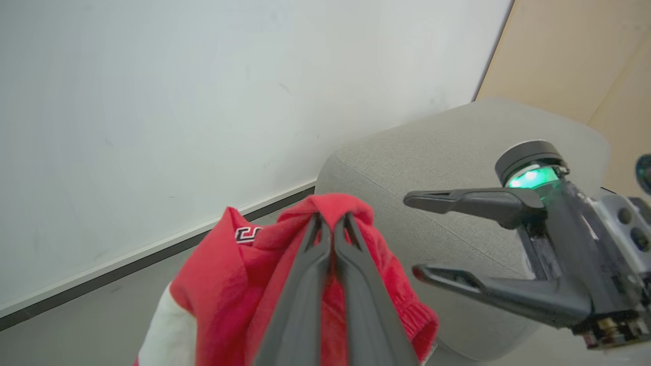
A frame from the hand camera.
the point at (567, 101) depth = 1.22 m
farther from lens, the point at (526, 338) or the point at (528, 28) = the point at (528, 28)
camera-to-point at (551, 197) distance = 0.14 m
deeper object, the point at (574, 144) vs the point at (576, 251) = the point at (574, 144)
